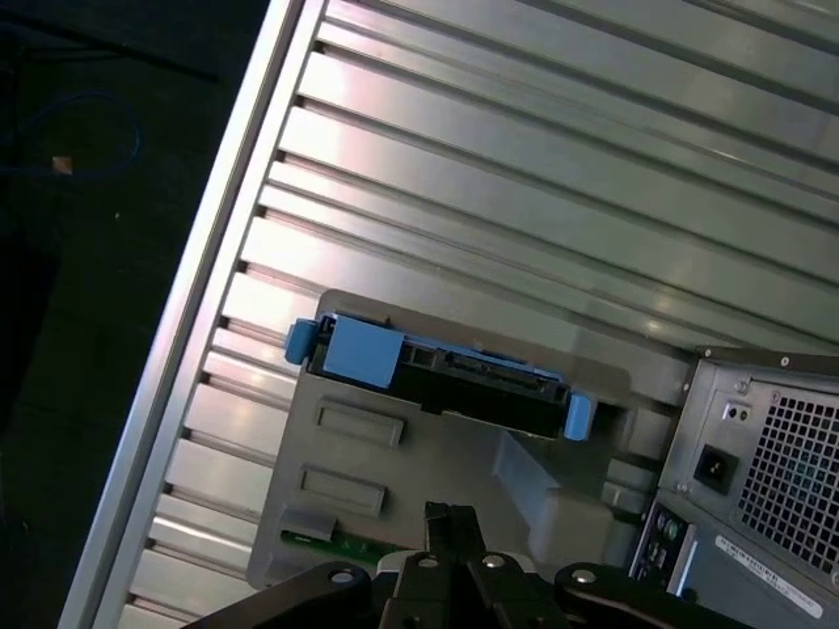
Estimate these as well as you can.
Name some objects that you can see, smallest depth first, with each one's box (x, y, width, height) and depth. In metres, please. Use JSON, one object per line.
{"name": "black and blue bracket", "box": [286, 313, 310, 129], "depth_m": 0.197}
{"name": "green circuit board", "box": [281, 531, 125, 34], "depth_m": 0.330}
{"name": "gray plastic tray", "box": [246, 291, 316, 296], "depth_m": 0.343}

